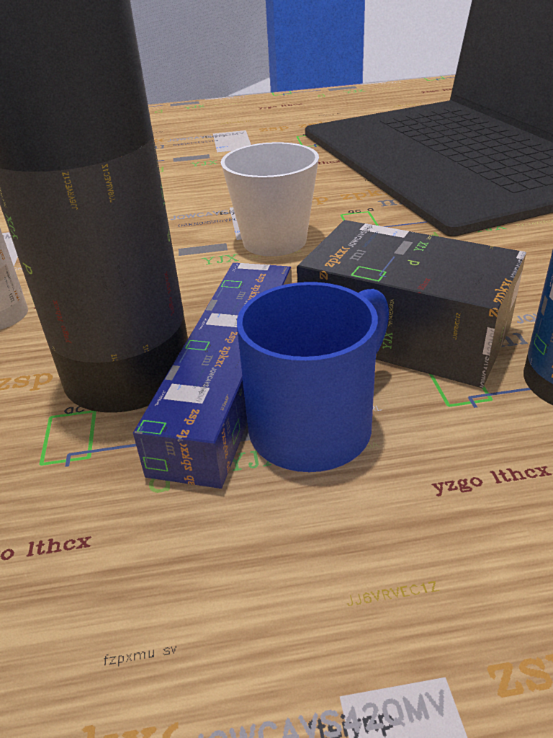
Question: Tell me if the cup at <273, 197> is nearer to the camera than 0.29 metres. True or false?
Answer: False

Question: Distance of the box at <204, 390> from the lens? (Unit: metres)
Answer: About 0.350 metres

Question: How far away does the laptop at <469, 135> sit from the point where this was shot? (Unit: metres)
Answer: About 0.729 metres

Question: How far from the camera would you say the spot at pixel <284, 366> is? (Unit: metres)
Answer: About 0.302 metres

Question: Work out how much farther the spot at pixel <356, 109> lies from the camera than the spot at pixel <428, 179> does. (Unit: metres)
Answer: About 0.245 metres

